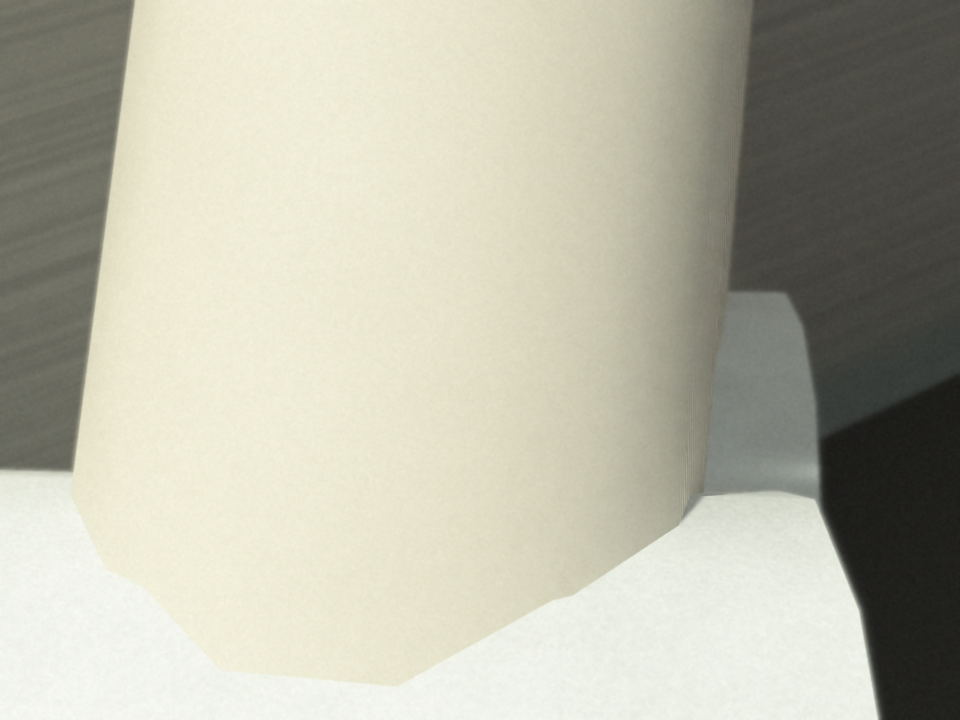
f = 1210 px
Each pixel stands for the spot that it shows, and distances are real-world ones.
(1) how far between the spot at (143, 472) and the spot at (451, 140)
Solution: Roughly 45 millimetres
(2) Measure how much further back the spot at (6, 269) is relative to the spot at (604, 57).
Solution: Roughly 180 millimetres
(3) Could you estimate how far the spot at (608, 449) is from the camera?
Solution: Roughly 122 millimetres
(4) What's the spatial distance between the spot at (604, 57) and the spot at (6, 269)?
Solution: Roughly 223 millimetres
